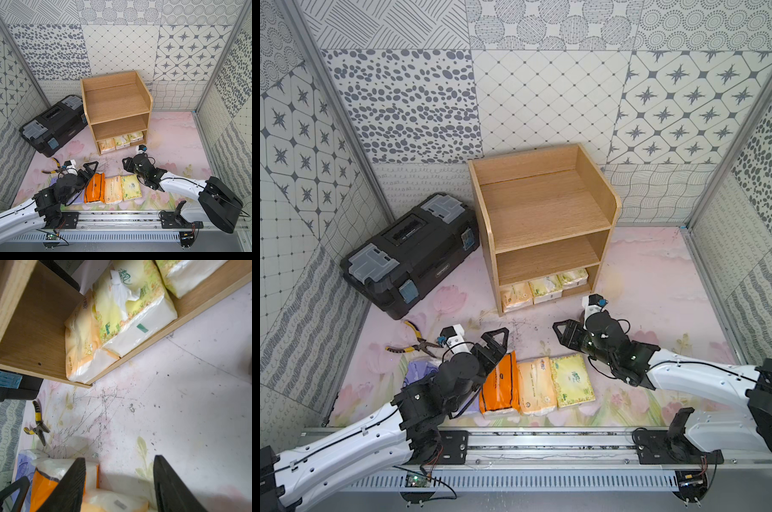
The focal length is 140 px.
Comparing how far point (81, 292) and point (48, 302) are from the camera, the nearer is point (48, 302).
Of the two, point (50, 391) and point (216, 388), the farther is point (50, 391).
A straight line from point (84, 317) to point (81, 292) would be 24 centimeters long.
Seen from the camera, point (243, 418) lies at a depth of 14 centimeters.
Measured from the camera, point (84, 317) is 23 centimeters away.
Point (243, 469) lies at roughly 13 centimeters from the camera.
